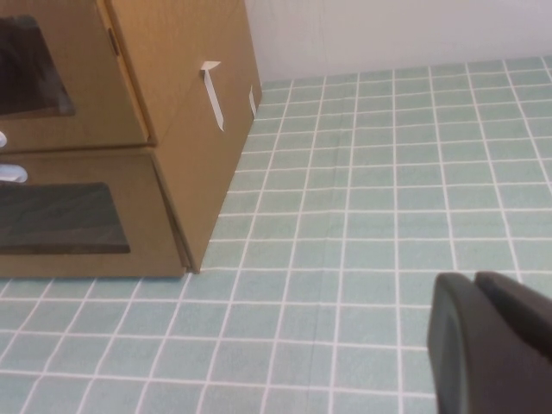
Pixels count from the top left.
**Determine whether pixel <70, 35> is located at a distance greater than 70 centimetres from the camera. (Y/N)**
N

**What's the camera's distance to pixel <191, 348>? [cm] Reply in plain English.**
42.3 centimetres or so.

**Can you tell how far pixel <99, 203> is from the camera? [cm] Reply in plain English.**
The camera is 44.1 centimetres from pixel <99, 203>.

**Length of the straight line joining pixel <67, 26> and pixel <377, 21>? [cm] Reply in plain English.**
They're about 47.5 centimetres apart.

**Based on this photo, what's the distance between pixel <197, 299> and pixel <419, 104>? [cm] Reply in plain English.**
It comes to 37.9 centimetres.

